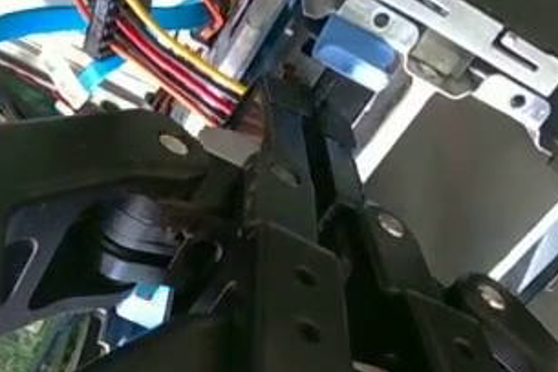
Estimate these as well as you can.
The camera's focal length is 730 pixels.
To grasp the disk, the gripper must open about 0.4 in.
Measured along its longest side, the disk is about 0.7 in.
